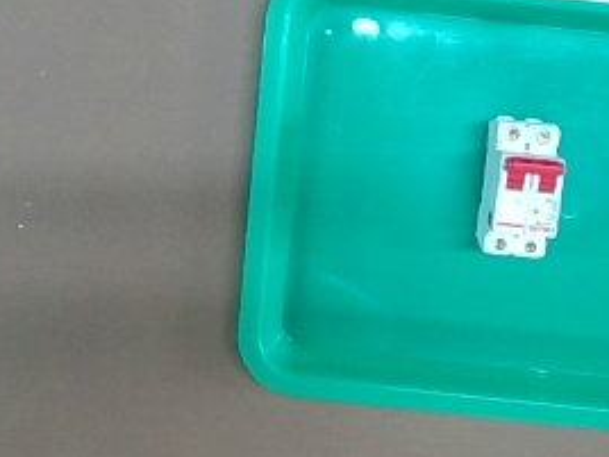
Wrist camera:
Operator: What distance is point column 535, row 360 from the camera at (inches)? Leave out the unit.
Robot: 21.9
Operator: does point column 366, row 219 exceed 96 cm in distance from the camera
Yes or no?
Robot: No.
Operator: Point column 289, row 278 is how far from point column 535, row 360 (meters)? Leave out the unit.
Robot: 0.164
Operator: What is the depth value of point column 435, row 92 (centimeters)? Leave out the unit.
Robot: 53.3
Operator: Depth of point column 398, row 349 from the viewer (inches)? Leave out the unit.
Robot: 22.2
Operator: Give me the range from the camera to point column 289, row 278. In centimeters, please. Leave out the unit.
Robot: 56.0
